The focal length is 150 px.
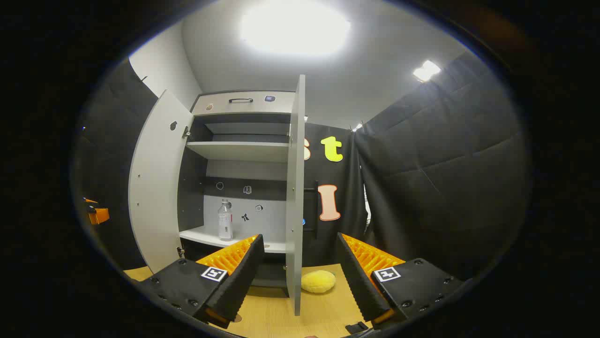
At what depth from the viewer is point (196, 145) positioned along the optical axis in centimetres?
57.4

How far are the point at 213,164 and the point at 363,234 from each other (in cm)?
125.6

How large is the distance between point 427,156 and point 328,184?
77.3 cm

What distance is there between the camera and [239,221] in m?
0.760

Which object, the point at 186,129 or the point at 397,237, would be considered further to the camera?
the point at 397,237

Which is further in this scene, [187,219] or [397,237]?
[397,237]

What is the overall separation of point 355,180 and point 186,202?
47.33 inches

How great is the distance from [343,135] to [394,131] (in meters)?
0.552

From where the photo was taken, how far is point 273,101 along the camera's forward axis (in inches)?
24.43

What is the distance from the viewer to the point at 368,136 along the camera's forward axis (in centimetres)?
117.5

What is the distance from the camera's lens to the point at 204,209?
741 mm

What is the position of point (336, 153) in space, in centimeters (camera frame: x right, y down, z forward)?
(32.6, -18.9, 128.6)

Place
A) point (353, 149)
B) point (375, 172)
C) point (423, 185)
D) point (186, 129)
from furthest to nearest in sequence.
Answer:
point (353, 149)
point (375, 172)
point (423, 185)
point (186, 129)

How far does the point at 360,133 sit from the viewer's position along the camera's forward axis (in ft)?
4.206

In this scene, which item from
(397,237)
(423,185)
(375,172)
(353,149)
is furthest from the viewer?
(353,149)

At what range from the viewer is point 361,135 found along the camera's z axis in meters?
1.268

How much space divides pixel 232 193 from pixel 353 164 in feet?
3.250

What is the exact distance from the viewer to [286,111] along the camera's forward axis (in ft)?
2.004

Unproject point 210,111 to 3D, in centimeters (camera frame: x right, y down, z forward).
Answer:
(-43.6, -33.7, 57.8)

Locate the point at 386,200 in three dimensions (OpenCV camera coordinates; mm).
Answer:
(613, 224, 914)

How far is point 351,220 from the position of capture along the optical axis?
1.092 meters

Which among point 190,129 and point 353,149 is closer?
point 190,129

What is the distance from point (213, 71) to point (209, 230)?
2163 mm
